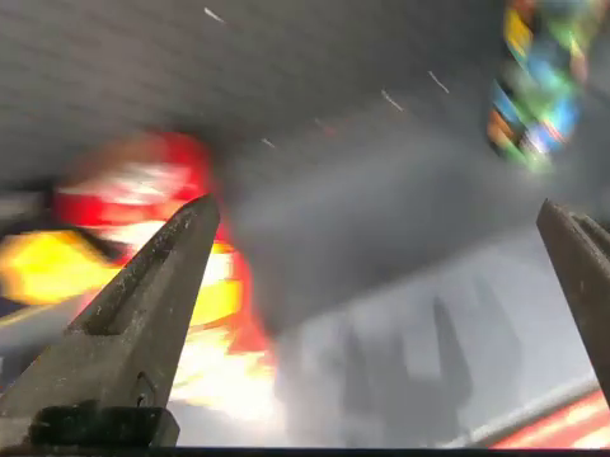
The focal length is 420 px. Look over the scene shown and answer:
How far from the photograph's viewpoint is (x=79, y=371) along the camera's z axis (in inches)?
2.91

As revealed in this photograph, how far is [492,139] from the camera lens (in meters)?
0.361

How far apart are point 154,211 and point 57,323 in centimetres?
12.3

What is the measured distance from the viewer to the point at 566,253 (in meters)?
0.106

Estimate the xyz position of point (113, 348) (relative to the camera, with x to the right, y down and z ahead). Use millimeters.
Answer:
(-34, 22, 78)

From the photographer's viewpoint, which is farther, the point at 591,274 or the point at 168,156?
the point at 168,156

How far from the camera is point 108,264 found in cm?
34.7

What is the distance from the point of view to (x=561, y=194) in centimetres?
32.6

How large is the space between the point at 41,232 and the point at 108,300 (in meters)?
0.300

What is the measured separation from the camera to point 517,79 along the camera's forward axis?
0.319 meters

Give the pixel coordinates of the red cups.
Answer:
(130,191)

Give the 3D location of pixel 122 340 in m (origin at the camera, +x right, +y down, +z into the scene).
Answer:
(-0.034, 0.021, 0.080)

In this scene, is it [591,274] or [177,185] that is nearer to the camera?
[591,274]

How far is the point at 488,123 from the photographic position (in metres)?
0.369

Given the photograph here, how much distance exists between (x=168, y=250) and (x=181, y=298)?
0.040 ft

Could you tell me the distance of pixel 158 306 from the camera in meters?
0.090

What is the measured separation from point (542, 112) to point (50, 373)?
364mm

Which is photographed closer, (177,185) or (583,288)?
(583,288)
